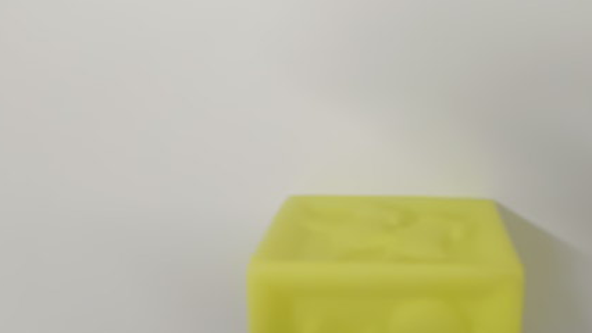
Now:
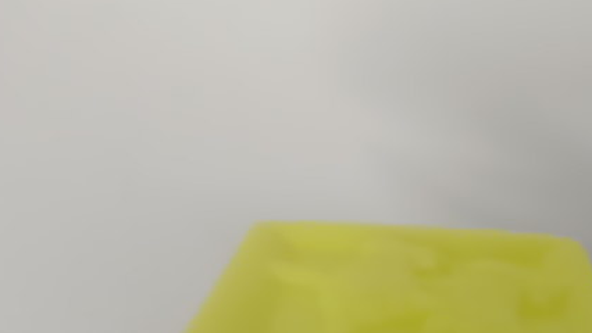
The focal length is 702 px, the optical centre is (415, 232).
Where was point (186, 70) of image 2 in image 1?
[94, 138]
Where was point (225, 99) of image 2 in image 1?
[146, 171]
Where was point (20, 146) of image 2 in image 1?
out of view
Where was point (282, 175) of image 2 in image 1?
[224, 259]
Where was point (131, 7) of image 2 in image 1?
[18, 65]
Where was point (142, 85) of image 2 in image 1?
[40, 159]
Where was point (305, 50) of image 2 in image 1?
[241, 106]
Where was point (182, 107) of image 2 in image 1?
[93, 184]
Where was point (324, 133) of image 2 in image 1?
[272, 206]
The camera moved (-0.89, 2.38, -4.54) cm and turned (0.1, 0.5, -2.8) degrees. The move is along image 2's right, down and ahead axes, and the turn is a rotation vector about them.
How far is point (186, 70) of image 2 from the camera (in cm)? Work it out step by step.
Same point in image 1: (94, 138)
Lens distortion: small
Corrected for the turn = (94, 138) rotated by (-0.1, -0.5, 2.8) degrees = (92, 123)
Shift in x = 92 - 186 = -94 px
Pixels from centre = 92 - 415 = -323 px
Depth = (focal length * move right - pixels from centre * move ahead) / shift = (702 * (-0.89) - (-323) * (-4.54)) / (-94) = (-624.78 - 1466.42) / (-94) = -2091.2 / (-94) = 22.2 cm
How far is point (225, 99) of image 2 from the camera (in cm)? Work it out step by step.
Same point in image 1: (146, 171)
Lens distortion: small
Corrected for the turn = (146, 171) rotated by (-0.1, -0.5, 2.8) degrees = (142, 159)
Shift in x = 142 - 225 = -83 px
Pixels from centre = 142 - 415 = -273 px
Depth = (focal length * move right - pixels from centre * move ahead) / shift = (702 * (-0.89) - (-273) * (-4.54)) / (-83) = (-624.78 - 1239.42) / (-83) = -1864.2 / (-83) = 22.5 cm
